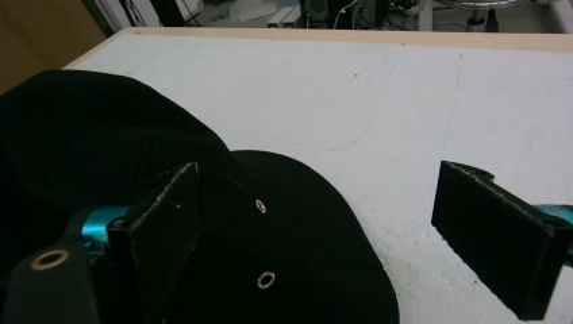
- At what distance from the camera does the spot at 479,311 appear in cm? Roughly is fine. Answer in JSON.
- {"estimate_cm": 17}
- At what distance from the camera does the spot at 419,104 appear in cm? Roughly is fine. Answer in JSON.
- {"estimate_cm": 30}
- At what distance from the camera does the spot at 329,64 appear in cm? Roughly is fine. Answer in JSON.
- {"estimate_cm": 38}
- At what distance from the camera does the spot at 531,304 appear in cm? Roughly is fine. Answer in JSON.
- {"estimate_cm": 7}
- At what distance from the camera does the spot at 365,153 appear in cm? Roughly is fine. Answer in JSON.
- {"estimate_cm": 27}
